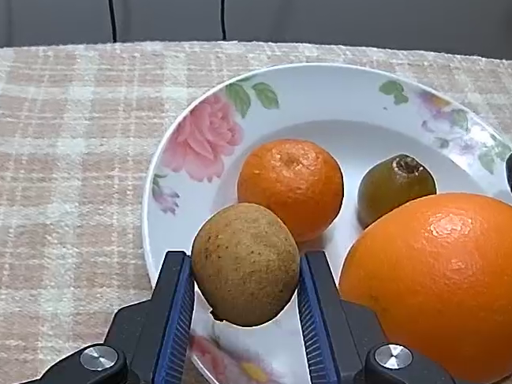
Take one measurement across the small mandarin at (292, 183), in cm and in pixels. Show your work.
Physical span ~ 3.9 cm
Edge pixels: (250, 153), (338, 215)
Span in pixels = sqrt((338 - 250)**2 + (215 - 153)**2) = 108 px
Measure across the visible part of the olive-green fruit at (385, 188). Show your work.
Physical span ~ 3.1 cm
Edge pixels: (356, 203), (426, 168)
Span in pixels = sqrt((426 - 356)**2 + (203 - 168)**2) = 78 px
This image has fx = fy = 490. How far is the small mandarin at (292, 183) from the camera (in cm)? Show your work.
Distance from the camera = focal length * physical span / span in pixels = 490 * 3.9 / 108 = 17.7 cm
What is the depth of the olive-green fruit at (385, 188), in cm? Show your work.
Distance from the camera = focal length * physical span / span in pixels = 490 * 3.1 / 78 = 19.5 cm
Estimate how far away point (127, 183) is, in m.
0.20
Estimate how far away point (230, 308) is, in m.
0.11
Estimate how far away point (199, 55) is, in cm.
27.1
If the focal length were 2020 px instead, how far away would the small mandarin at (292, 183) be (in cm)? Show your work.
Distance from the camera = focal length * physical span / span in pixels = 2020 * 3.9 / 108 = 72.9 cm
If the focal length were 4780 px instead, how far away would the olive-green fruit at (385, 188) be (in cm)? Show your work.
Distance from the camera = focal length * physical span / span in pixels = 4780 * 3.1 / 78 = 190.0 cm
